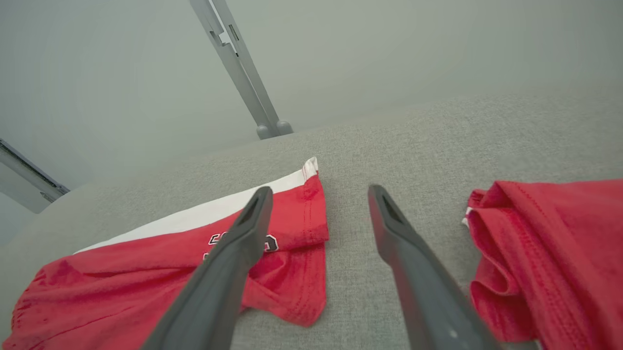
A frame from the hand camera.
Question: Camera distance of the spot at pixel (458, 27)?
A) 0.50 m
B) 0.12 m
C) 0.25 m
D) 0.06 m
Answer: A

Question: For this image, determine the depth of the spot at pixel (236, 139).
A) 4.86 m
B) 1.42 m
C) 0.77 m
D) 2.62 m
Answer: C

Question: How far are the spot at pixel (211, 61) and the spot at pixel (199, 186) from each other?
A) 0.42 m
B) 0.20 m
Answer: A

